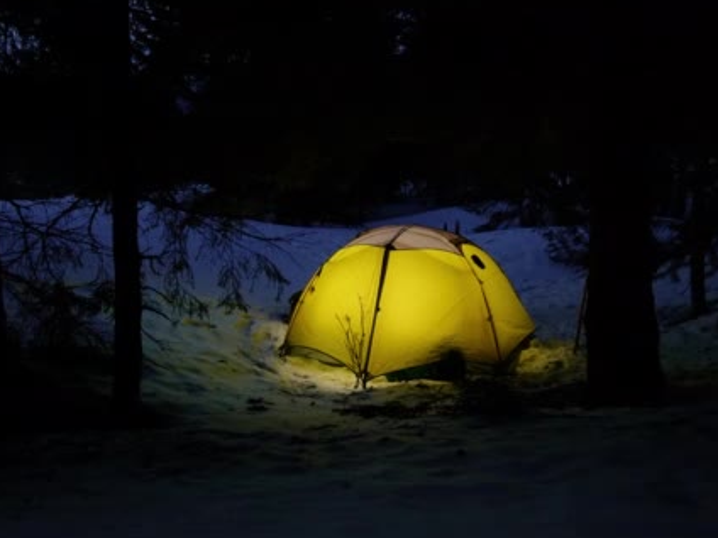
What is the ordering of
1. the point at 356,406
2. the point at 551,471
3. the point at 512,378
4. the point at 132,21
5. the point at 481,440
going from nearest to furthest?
the point at 551,471
the point at 481,440
the point at 132,21
the point at 356,406
the point at 512,378

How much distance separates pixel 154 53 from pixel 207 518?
460 cm

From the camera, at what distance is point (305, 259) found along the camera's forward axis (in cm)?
1976

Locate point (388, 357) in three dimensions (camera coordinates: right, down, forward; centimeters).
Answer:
(45, 134, 1014)

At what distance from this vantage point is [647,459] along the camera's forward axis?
4.57 metres

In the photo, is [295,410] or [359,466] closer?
[359,466]

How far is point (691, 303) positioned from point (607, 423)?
8121 millimetres

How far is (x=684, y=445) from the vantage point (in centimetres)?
485

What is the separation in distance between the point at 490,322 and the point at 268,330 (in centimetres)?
456

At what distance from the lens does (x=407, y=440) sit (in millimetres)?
5902

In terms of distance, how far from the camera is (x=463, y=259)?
10.7m

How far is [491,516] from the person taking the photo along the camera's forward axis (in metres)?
3.69

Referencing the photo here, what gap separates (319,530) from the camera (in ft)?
11.7

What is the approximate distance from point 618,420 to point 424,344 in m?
4.28

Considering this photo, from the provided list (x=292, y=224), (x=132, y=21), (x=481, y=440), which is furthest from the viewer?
(x=292, y=224)

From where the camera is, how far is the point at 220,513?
396 cm

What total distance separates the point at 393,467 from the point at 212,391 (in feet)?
15.0

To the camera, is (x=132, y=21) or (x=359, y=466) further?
(x=132, y=21)

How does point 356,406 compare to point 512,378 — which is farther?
point 512,378

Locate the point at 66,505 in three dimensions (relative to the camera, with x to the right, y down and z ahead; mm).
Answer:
(-1812, 1467, 4210)

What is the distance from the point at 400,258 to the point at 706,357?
181 inches

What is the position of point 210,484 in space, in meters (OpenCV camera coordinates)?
(-1.01, 1.48, 4.63)

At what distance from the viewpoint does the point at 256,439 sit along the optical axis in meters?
6.15
